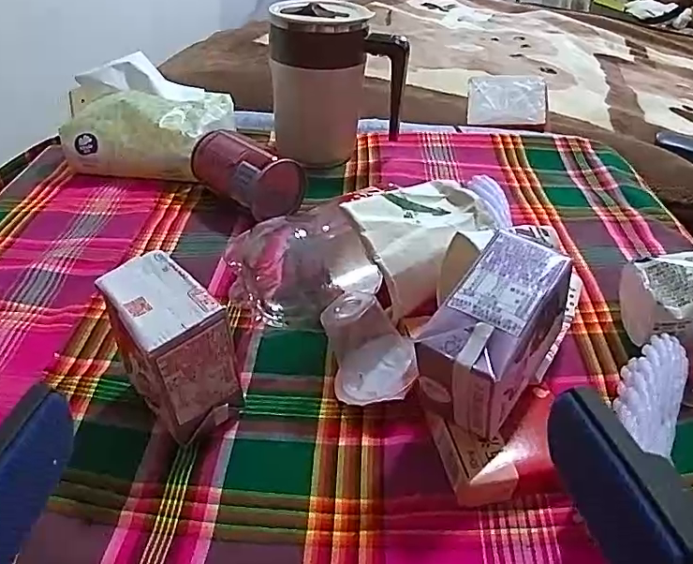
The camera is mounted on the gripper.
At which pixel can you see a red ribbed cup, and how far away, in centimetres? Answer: I can't answer that: there isn't a red ribbed cup in the photo.
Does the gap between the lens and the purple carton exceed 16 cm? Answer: yep
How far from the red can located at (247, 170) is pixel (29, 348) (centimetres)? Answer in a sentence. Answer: A straight line from pixel (29, 348) to the red can located at (247, 170) would be 18.9 cm long.
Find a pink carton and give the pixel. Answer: (174, 345)
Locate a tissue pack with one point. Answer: (136, 131)
